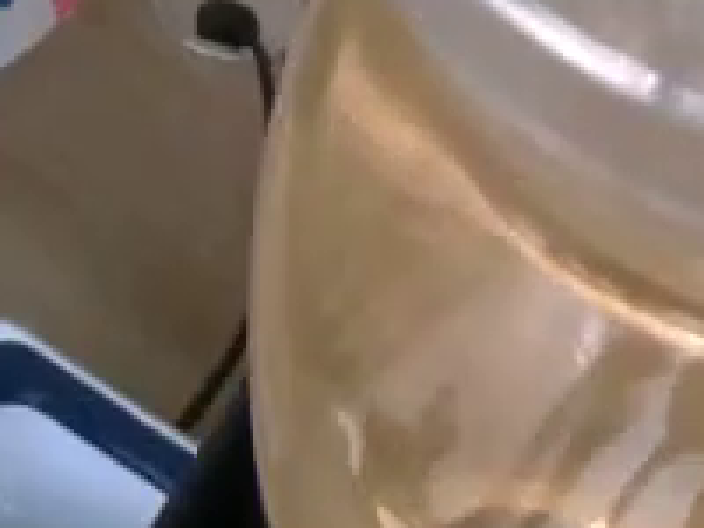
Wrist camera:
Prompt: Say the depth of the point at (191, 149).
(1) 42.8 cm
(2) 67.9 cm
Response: 1

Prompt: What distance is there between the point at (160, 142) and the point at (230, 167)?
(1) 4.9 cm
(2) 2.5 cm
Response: 2

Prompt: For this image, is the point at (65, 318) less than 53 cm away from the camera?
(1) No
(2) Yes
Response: 2

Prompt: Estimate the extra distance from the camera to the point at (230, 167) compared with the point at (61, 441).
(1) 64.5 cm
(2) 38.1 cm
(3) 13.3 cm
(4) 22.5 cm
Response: 3

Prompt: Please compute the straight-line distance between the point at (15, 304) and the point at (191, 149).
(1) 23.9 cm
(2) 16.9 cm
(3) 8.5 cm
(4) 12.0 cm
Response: 3

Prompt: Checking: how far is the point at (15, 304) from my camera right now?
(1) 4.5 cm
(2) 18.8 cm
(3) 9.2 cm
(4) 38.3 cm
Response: 4

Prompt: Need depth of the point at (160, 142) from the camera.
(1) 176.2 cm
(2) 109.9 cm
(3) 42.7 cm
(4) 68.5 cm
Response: 3

